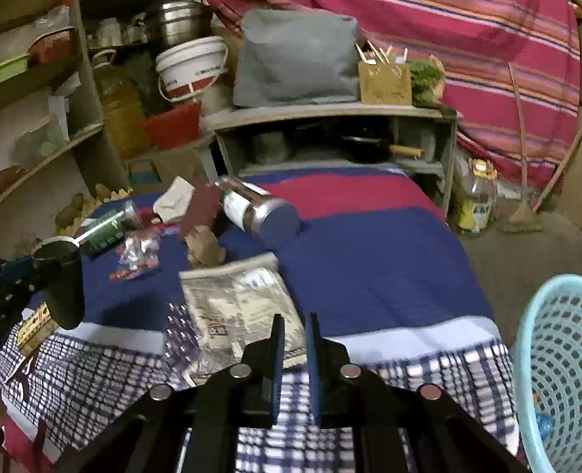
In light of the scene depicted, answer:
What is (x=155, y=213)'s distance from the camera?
0.411 meters

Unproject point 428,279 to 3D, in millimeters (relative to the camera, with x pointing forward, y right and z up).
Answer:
(222, 131, -39)

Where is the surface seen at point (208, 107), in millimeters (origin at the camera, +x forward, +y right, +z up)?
(896, -320, 505)

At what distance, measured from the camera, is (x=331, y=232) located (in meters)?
0.307

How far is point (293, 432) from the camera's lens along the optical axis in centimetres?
14.2

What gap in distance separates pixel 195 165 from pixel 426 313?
709 millimetres

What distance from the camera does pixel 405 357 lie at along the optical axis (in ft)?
0.563

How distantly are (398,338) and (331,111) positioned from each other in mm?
647

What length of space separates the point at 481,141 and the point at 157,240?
131.2cm

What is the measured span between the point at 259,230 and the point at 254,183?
0.583 ft

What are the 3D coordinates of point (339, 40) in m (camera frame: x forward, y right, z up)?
(0.601, 0.138, 0.577)

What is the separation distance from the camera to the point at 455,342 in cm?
16.5

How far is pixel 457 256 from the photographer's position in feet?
0.788

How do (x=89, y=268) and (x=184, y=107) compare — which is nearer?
(x=89, y=268)

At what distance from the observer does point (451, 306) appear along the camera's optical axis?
19.2 cm

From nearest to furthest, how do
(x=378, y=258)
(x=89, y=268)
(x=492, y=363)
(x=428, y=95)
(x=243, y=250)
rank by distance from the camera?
(x=492, y=363) < (x=378, y=258) < (x=243, y=250) < (x=89, y=268) < (x=428, y=95)

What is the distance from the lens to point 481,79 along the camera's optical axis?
77.1 cm

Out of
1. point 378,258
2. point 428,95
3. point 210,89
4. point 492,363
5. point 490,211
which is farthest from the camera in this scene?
point 490,211

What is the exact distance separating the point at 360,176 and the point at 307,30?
0.571 meters

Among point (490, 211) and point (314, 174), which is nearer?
point (314, 174)

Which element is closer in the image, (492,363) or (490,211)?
(492,363)

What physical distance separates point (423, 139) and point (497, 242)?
62.2 centimetres

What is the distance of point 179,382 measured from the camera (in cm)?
18.6
